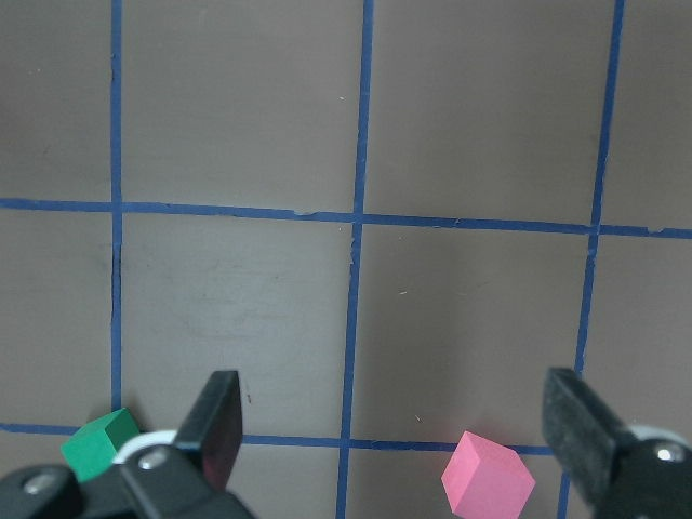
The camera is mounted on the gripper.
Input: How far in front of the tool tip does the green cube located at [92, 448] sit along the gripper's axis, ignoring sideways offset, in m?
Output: 0.270 meters
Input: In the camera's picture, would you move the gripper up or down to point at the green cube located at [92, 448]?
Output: Down
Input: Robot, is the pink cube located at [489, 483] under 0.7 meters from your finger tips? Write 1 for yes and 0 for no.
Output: 1
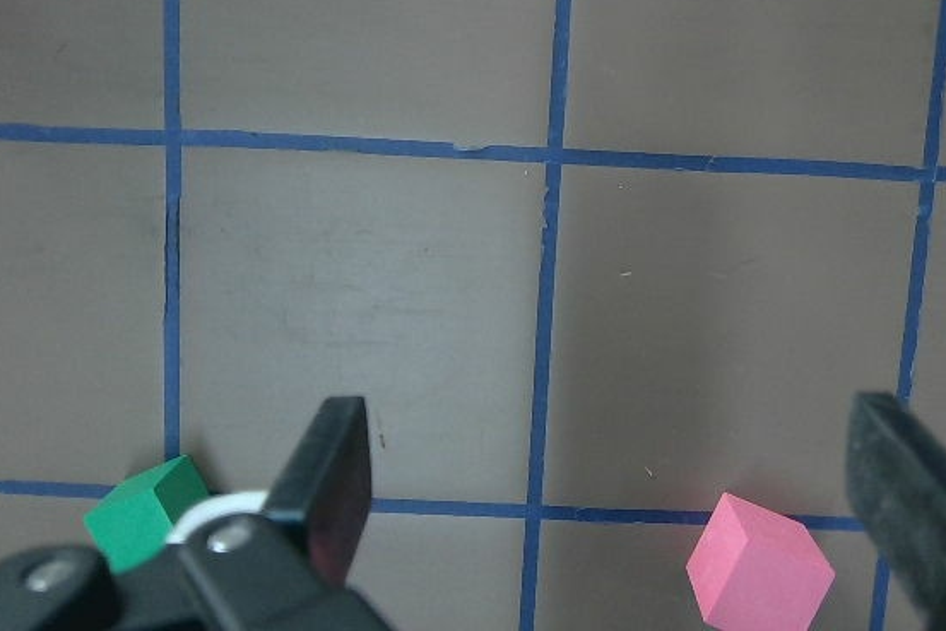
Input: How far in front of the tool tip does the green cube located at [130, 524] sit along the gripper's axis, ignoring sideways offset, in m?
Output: 0.270 meters
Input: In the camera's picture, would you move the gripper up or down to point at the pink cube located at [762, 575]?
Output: Down
